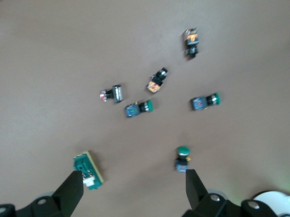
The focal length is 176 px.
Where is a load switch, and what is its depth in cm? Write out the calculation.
Pixel: (89, 169)
Opposite edges: (78, 154), (96, 188)
Apparent span = sqrt((96 - 78)^2 + (188 - 154)^2) = 38 px
Actual span ≈ 12.5 cm
Depth = focal length * actual span / apparent span = 176 * 12.5 / 38 = 57.9 cm
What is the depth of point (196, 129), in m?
0.559
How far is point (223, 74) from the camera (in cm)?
52.7
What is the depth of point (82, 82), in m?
0.530
